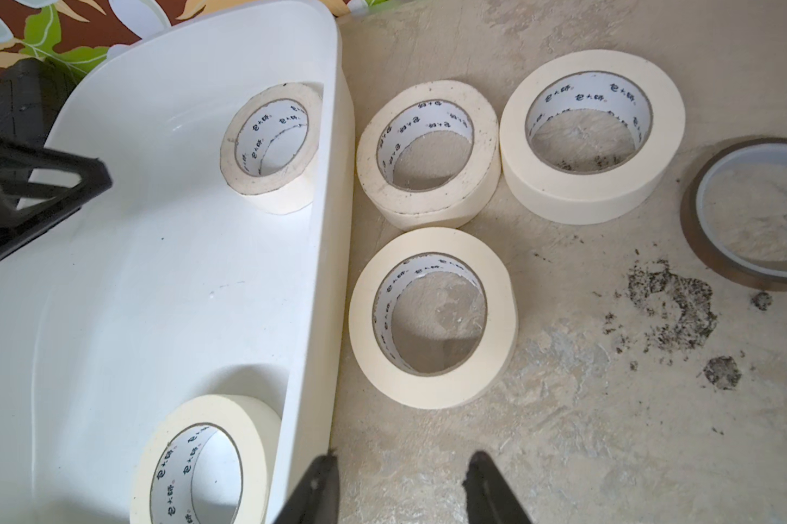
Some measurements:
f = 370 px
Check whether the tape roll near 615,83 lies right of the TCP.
yes
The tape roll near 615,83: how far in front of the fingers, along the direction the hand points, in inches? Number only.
9.2
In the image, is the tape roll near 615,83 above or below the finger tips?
above
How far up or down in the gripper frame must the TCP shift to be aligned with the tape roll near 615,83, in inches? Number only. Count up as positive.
+3.1
